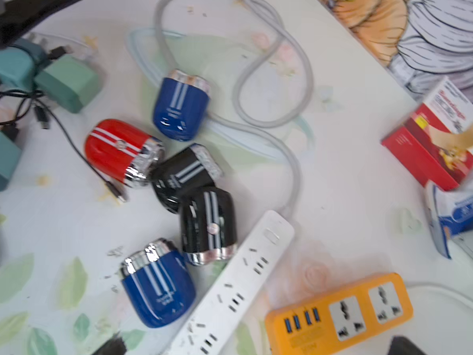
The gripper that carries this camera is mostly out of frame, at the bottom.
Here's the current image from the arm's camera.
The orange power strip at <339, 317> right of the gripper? yes
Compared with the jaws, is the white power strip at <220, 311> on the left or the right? left
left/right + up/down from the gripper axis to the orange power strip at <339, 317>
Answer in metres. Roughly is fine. right: 0.08, down: 0.14
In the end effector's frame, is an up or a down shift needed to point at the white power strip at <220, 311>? down
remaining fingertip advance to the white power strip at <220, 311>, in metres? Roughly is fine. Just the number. 0.12
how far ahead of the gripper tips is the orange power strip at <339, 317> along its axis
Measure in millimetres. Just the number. 131
